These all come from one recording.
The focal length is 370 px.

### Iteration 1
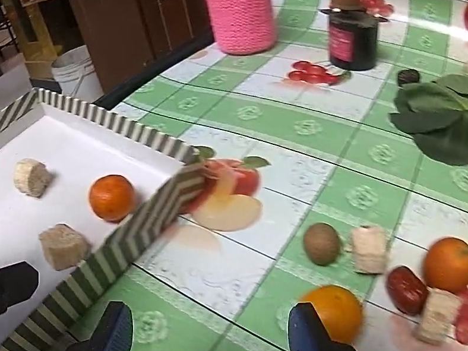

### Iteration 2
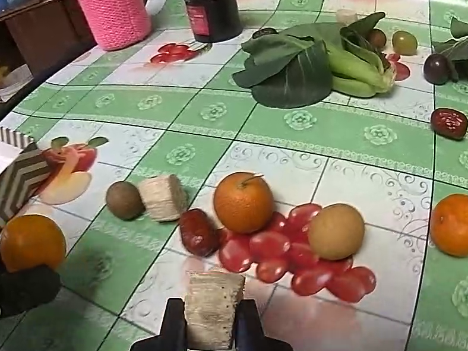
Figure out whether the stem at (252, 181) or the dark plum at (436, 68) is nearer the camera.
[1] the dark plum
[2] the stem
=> 2
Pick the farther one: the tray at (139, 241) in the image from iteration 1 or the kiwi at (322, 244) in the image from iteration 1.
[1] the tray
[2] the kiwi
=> 1
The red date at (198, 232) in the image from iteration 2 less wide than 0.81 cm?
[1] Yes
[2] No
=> 2
